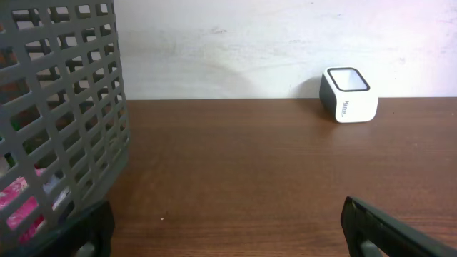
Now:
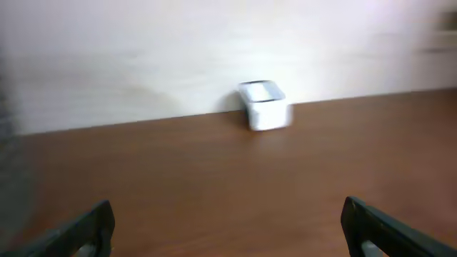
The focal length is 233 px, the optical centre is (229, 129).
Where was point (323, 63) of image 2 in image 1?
[430, 51]
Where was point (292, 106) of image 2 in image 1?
[381, 99]
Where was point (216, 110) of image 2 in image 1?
[291, 95]
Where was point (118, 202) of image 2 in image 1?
[195, 172]
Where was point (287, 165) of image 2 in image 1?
[372, 164]
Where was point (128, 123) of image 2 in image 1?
[203, 100]
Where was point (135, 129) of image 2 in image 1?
[210, 106]
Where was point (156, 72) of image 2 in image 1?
[237, 51]
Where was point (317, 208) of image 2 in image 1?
[409, 219]
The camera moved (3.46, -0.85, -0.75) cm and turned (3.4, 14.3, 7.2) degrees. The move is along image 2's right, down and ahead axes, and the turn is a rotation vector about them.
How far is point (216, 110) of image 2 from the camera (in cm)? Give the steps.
In image 1: (291, 95)
Lens distortion: small
With the camera's turn undone = (291, 95) rotated by (-3.4, -14.3, -7.2) degrees = (228, 106)
Disparity in x = 228 - 216 = 12 px
Pixels from centre = 228 - 229 = -1 px
Depth = (focal length * move right - pixels from centre * move ahead) / disparity = (233 * 3.46 - (-1) * (-0.75)) / 12 = (806.18 - 0.75) / 12 = 805.43 / 12 = 67.1 cm
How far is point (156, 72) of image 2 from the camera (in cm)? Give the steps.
In image 1: (237, 51)
Lens distortion: small
With the camera's turn undone = (237, 51) rotated by (-3.4, -14.3, -7.2) degrees = (169, 67)
Disparity in x = 169 - 156 = 13 px
Pixels from centre = 169 - 229 = -60 px
Depth = (focal length * move right - pixels from centre * move ahead) / disparity = (233 * 3.46 - (-60) * (-0.75)) / 13 = (806.18 - 45) / 13 = 761.18 / 13 = 58.6 cm
